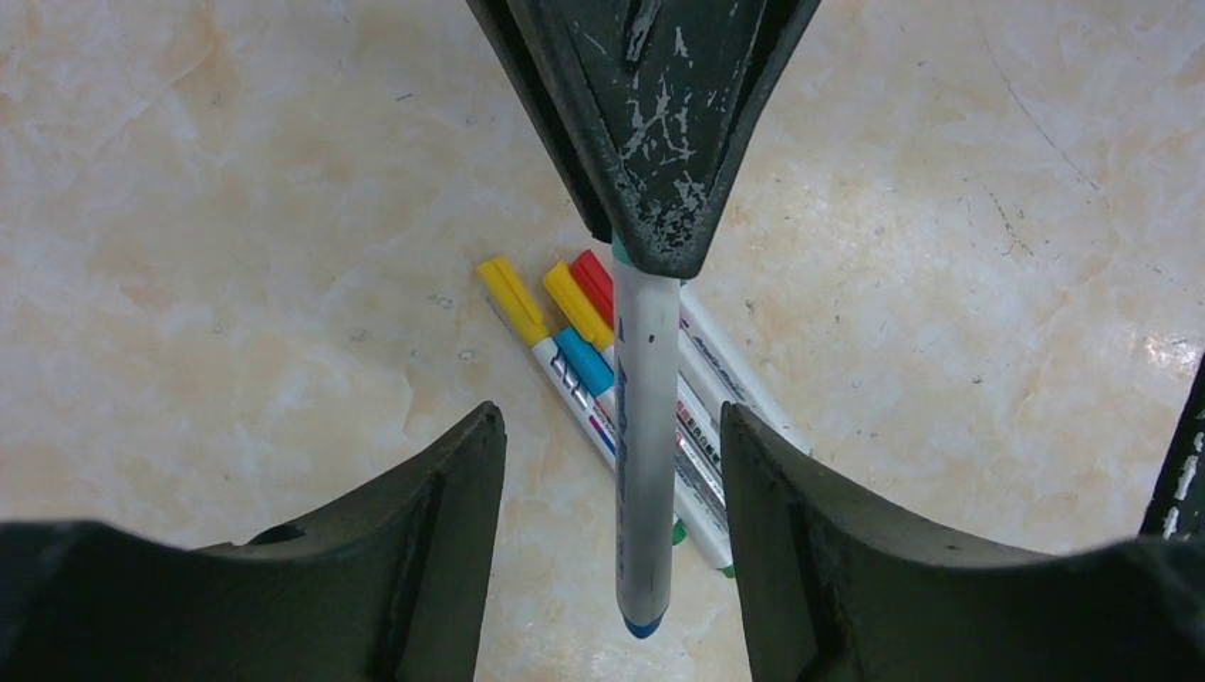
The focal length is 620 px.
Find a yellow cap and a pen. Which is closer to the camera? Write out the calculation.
Yellow cap: at (495, 270), depth ~ 25.2 cm
Pen: at (645, 291), depth ~ 10.8 cm
Comparison: 10.8 < 25.2
Closer: pen
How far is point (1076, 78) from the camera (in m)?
0.263
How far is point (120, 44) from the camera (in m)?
0.268
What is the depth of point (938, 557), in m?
0.061
